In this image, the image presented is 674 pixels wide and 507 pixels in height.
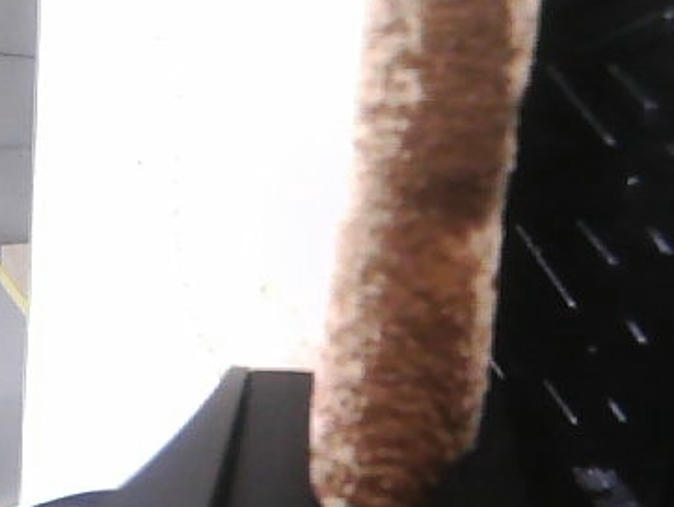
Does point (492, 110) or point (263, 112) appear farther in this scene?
point (263, 112)

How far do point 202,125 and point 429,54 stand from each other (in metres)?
0.132

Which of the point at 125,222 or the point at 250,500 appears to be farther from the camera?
the point at 125,222

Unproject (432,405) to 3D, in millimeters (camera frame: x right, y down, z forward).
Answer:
(9, 14, 86)

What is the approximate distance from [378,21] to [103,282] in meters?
0.415

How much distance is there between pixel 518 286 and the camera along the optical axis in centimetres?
15.1

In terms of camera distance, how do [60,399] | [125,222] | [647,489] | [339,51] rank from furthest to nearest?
[60,399], [125,222], [339,51], [647,489]

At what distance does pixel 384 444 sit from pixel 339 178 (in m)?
0.026

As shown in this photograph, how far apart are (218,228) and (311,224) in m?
0.039

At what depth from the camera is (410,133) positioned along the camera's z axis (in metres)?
0.078

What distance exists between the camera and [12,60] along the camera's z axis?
1245 mm

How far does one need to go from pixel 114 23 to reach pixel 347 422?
39.5cm

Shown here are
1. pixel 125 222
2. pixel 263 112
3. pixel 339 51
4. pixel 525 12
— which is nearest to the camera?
pixel 525 12

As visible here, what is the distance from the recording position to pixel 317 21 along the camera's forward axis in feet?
0.527

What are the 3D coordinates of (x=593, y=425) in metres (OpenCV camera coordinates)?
(0.039, 0.026, 0.139)

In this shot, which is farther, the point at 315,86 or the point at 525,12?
the point at 315,86

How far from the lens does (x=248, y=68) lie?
18.2cm

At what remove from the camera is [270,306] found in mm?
180

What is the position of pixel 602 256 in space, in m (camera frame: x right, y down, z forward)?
(0.040, 0.000, 0.136)

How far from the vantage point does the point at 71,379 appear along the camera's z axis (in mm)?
520

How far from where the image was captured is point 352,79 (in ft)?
0.259

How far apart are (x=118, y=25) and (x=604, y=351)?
0.358 m

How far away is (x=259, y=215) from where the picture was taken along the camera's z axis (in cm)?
18.4
